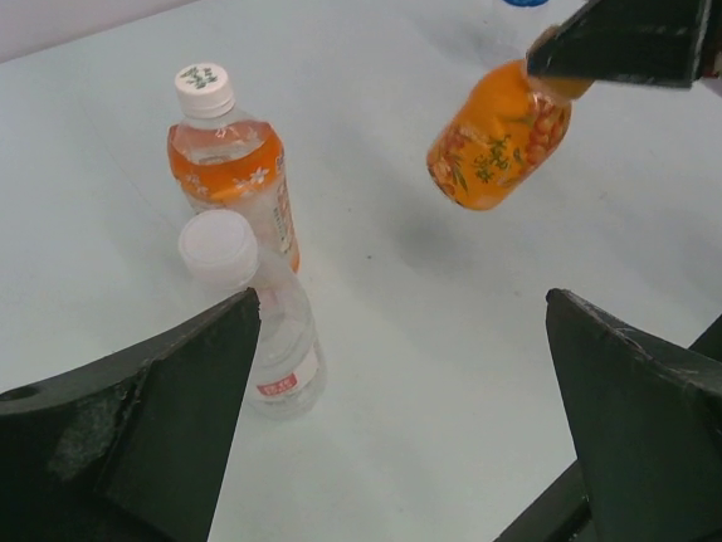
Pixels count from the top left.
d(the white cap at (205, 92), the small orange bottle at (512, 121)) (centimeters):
17.1
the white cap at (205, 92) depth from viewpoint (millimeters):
265
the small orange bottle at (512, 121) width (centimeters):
5.8
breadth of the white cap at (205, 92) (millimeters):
27
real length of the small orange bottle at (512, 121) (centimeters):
9.7
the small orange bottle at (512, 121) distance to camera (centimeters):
28.0
